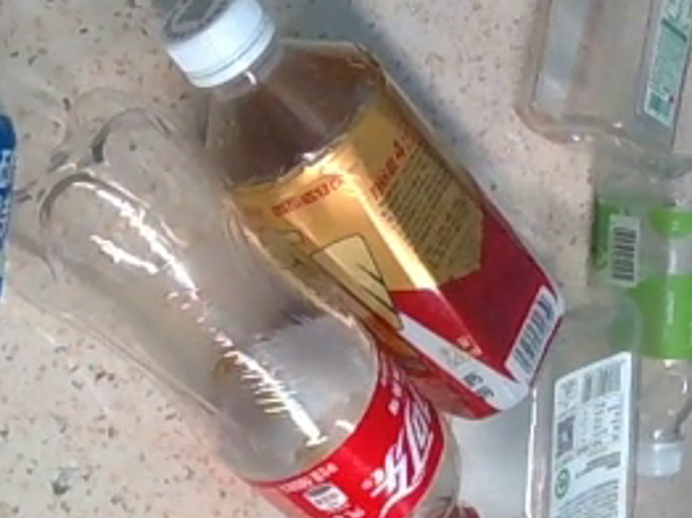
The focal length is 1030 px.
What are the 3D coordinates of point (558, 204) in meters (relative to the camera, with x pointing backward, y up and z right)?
(-0.489, 0.026, 0.103)

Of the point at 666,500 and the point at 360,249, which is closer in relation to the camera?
the point at 360,249

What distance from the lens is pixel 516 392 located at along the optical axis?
1.225 feet

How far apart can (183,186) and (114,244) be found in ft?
0.087

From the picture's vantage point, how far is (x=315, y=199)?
30.8 cm

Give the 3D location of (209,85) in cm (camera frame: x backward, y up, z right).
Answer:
(-29.8, 5.0, -3.9)

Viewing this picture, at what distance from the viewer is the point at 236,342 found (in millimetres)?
297

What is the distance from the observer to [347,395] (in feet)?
1.035

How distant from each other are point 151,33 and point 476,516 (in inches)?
8.83

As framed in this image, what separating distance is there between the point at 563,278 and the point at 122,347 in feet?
0.868

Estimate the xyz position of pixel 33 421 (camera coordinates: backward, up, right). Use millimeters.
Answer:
(-316, -47, -91)

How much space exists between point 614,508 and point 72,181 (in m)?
0.298

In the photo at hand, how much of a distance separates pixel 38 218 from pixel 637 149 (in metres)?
0.272

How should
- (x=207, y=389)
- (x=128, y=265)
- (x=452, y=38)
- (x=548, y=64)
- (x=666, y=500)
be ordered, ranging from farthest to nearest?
(x=666, y=500)
(x=548, y=64)
(x=452, y=38)
(x=207, y=389)
(x=128, y=265)

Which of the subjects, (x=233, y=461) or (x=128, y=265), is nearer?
(x=128, y=265)

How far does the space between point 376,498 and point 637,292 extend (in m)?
0.208

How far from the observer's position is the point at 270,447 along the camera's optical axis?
314mm

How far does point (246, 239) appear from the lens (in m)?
0.305

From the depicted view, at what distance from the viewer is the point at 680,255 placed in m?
0.476

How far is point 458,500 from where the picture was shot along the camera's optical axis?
0.425 meters

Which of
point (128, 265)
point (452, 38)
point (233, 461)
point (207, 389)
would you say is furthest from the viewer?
point (452, 38)

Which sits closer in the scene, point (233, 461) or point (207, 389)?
point (207, 389)

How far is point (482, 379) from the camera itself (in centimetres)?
36.3
